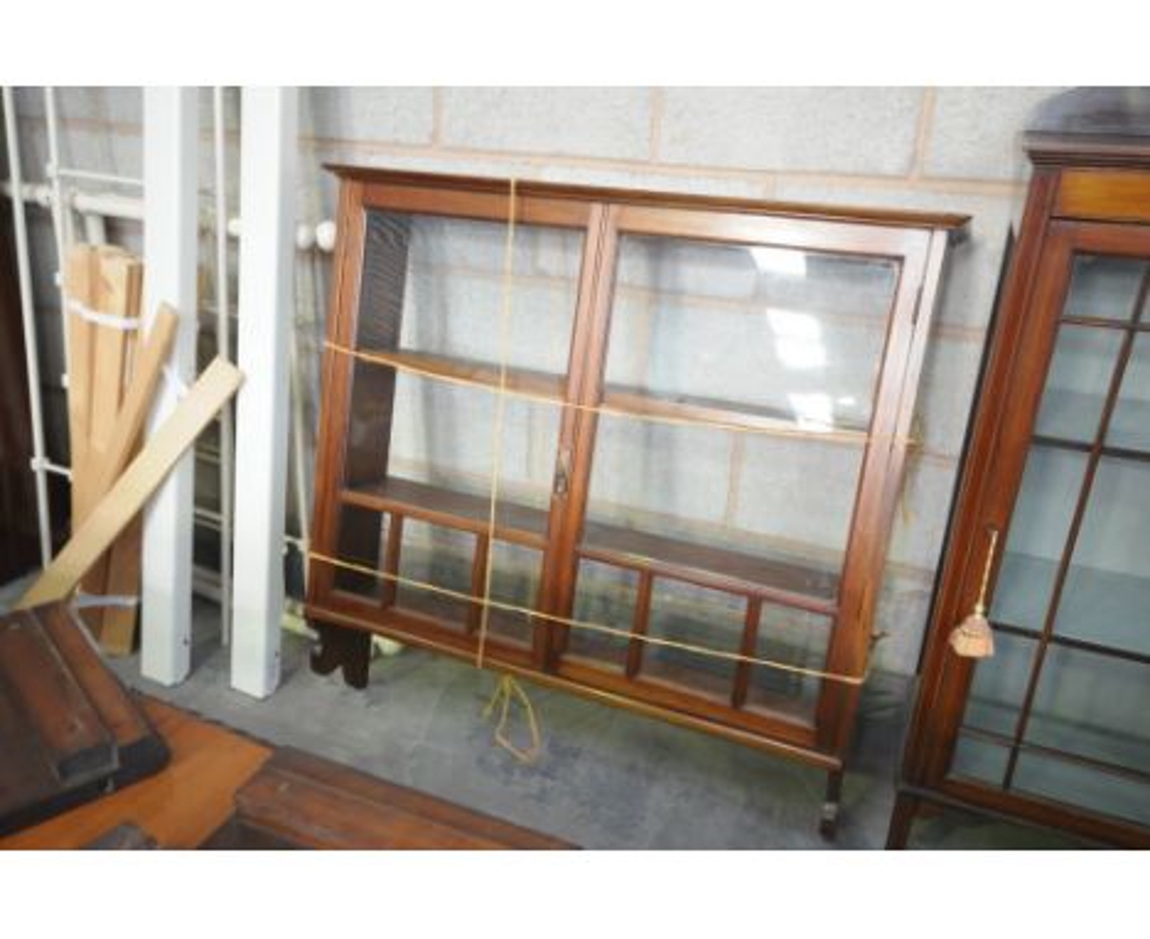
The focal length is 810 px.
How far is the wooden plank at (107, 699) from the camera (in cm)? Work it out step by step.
Edges: (65, 603), (145, 778)
Physical size ≈ 26.3 cm
Apparent size = √((145 − 65)² + (778 − 603)²) = 192 px
Depth = focal length × physical size / apparent size = 810 × 26.3 / 192 = 111.0 cm
